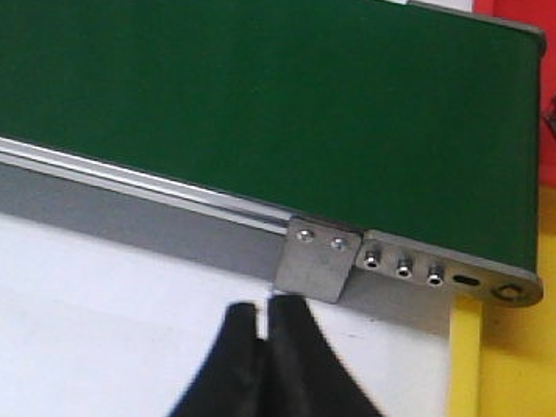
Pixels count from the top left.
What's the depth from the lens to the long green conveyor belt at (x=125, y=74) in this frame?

37.4 centimetres

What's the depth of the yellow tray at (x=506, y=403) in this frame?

38.1 centimetres

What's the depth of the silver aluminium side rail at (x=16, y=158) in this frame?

35.4 centimetres

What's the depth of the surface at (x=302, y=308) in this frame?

11.1 centimetres

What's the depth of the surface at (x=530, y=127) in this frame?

38.4 centimetres

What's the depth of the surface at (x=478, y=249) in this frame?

34.4 centimetres

